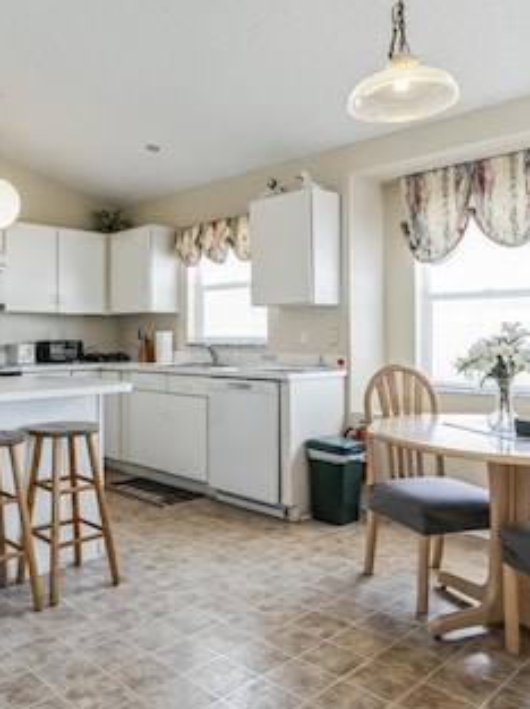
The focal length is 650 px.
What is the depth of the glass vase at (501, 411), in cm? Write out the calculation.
Endpoints: (503, 376), (500, 437)
Real span ≈ 24.8 cm
Apparent span = √((503 - 500)² + (437 - 376)²) = 61 px
Distance = focal length × real span / apparent span = 650 × 24.8 / 61 = 264.3 cm
